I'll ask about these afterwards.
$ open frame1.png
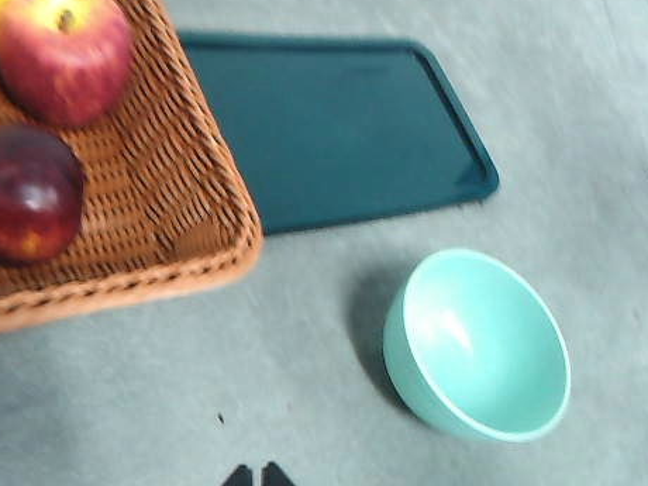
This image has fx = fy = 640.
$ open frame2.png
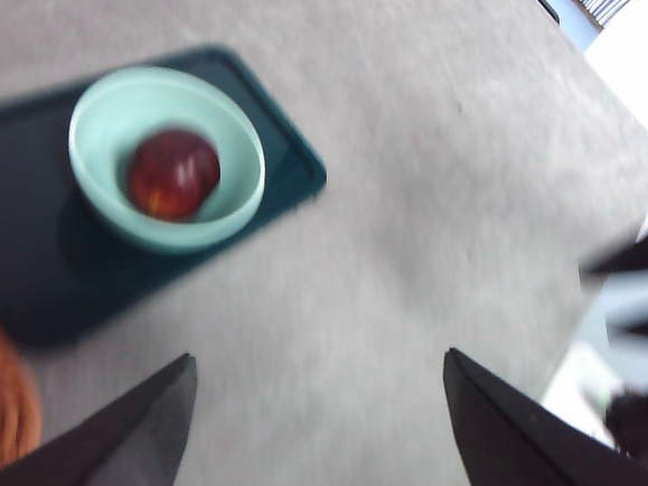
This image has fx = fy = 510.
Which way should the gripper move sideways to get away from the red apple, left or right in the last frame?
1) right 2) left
1)
